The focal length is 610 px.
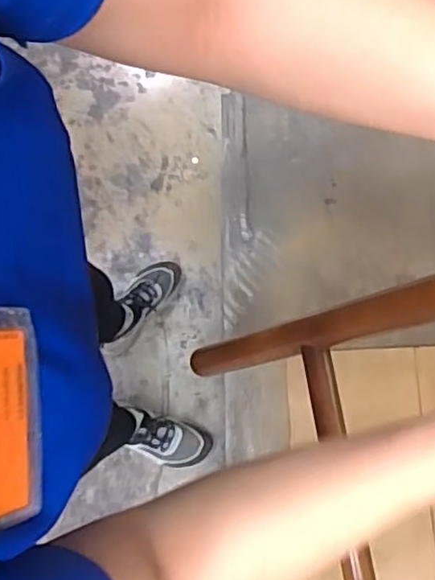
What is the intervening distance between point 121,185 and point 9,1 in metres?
1.36

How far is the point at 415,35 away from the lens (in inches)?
12.07

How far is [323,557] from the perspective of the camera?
380 millimetres

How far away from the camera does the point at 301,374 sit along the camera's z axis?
989mm

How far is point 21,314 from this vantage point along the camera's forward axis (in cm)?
31.8

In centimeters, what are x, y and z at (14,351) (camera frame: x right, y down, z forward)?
(-9.3, 2.9, 31.0)

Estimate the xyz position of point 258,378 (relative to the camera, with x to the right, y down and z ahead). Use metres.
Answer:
(0.075, 0.149, 1.029)

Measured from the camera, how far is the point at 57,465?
1.091 ft

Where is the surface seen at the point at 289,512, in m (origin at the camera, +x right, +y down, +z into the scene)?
(0.046, 0.138, 0.378)

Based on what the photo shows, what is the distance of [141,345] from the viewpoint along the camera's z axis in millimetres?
1510

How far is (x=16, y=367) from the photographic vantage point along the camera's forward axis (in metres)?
0.31

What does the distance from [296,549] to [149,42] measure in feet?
1.00

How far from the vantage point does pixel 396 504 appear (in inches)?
14.17

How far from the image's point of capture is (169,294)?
4.830ft
